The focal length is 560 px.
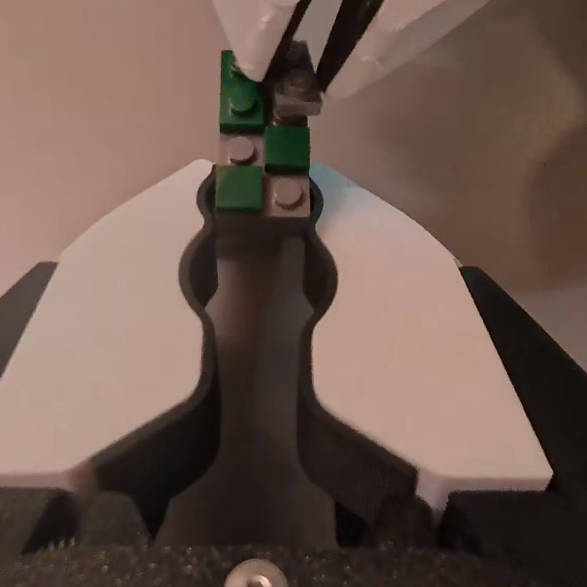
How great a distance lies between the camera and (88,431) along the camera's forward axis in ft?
0.226

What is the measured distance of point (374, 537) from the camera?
0.203 ft

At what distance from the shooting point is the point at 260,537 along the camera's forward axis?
14.5 centimetres

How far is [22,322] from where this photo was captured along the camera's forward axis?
81 millimetres

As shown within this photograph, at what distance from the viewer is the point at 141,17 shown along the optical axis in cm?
18.0

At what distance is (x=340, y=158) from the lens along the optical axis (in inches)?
6.83

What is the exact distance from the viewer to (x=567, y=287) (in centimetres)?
17.0

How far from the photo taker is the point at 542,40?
0.193 metres
